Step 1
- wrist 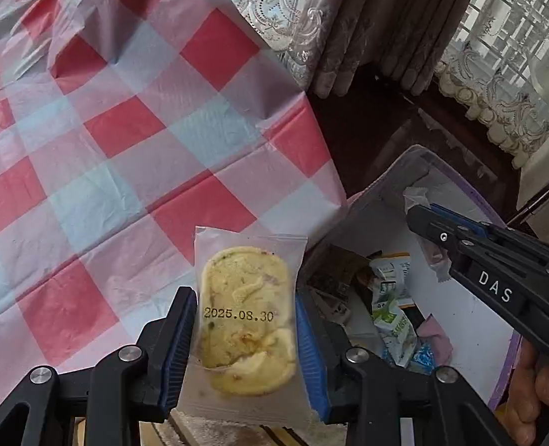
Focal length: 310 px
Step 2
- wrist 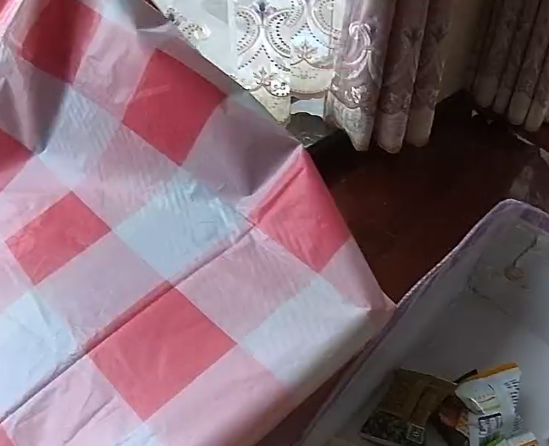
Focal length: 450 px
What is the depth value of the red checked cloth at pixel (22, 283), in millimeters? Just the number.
229
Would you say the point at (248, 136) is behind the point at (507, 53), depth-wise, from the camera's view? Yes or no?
no
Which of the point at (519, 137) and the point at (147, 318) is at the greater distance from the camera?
point at (519, 137)
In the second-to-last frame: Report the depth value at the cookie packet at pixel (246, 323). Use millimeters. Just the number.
106
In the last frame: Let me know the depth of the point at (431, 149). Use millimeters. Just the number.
1453
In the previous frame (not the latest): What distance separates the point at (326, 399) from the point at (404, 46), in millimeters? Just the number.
1625
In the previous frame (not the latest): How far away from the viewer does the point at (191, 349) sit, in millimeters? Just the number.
100
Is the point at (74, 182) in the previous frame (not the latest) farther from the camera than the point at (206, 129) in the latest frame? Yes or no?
no
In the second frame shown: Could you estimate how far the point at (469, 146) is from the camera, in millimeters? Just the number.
1507
